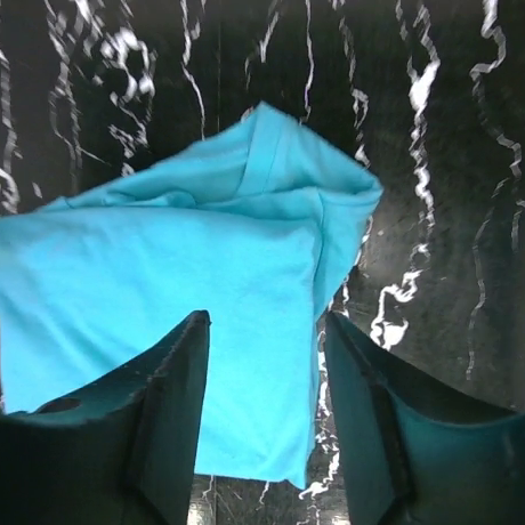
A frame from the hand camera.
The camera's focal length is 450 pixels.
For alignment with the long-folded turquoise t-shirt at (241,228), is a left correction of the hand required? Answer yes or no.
Yes
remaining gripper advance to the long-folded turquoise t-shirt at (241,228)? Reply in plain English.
The approach depth from the fingertips to the long-folded turquoise t-shirt at (241,228) is about 10.6 cm.
